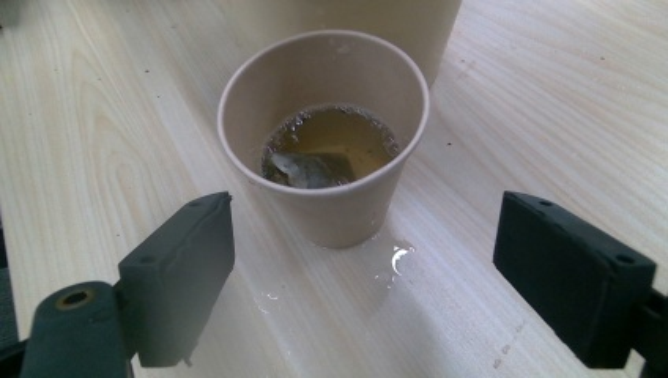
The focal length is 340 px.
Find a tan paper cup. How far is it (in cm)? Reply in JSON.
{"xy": [325, 66], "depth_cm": 14.7}
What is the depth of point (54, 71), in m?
0.268
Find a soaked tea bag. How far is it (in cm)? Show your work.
Pixel: (309, 170)
Opposite edges: (279, 170), (352, 170)
Span in pixels = 352 - 279 = 73 px
Actual span ≈ 3.2 cm
Depth = focal length · actual span / span in pixels = 340 · 3.2 / 73 = 14.9 cm
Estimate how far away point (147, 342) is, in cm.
6.6
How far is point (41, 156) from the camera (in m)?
0.226
